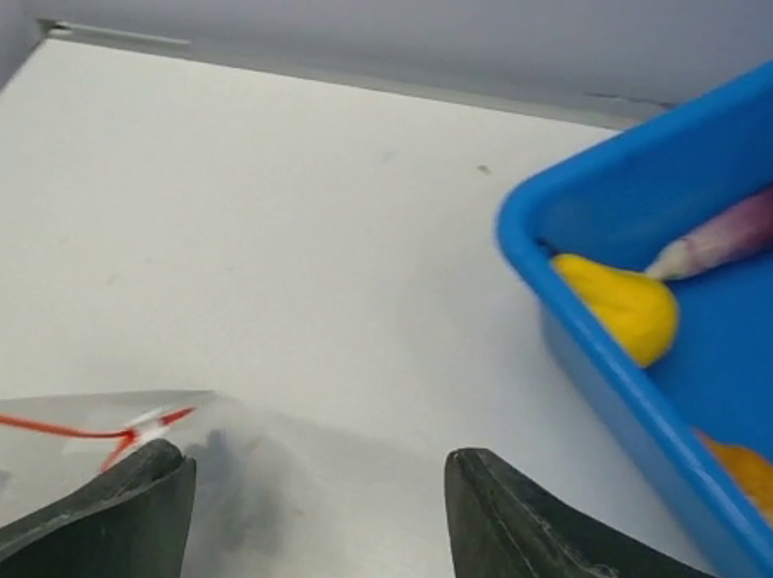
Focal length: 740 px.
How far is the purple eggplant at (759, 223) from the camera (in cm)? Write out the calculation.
True size ≈ 3.8 cm
Opposite edges: (748, 198), (771, 248)
Size in the image = √((771 - 748)² + (248 - 198)²) = 55 px
Distance = focal length × true size / size in the image = 740 × 3.8 / 55 = 51.1 cm
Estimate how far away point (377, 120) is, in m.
0.661
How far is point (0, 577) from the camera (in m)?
0.078
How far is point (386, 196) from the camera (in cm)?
61.5
